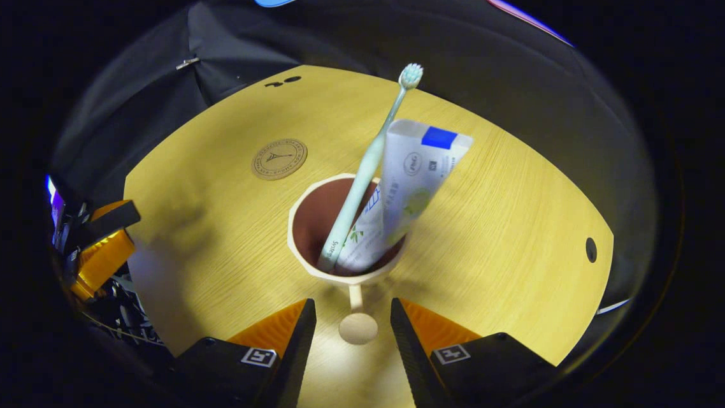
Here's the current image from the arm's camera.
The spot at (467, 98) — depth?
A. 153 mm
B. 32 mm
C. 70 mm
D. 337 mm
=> D.
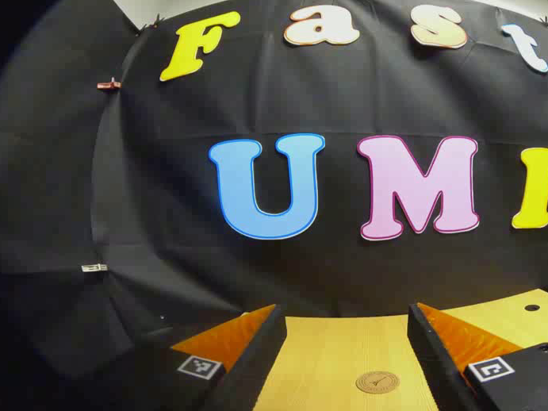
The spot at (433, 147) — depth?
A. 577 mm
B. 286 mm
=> A.
